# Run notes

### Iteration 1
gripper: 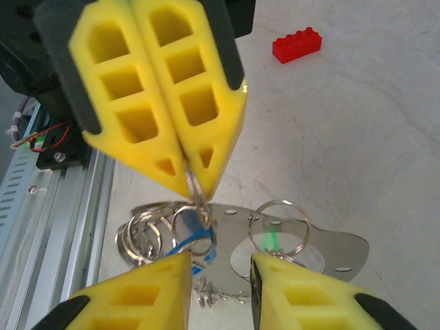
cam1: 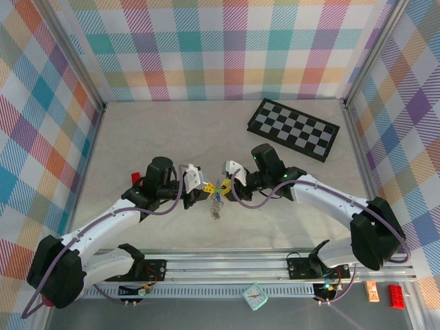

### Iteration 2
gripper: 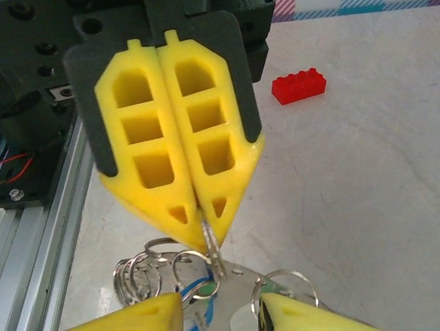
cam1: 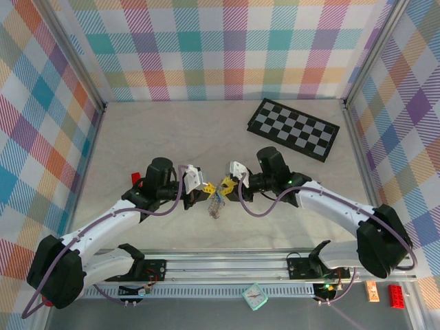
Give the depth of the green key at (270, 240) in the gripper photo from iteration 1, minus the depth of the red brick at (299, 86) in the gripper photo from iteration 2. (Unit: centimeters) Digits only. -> -16.5
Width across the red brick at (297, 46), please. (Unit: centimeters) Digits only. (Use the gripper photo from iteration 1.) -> 3.7
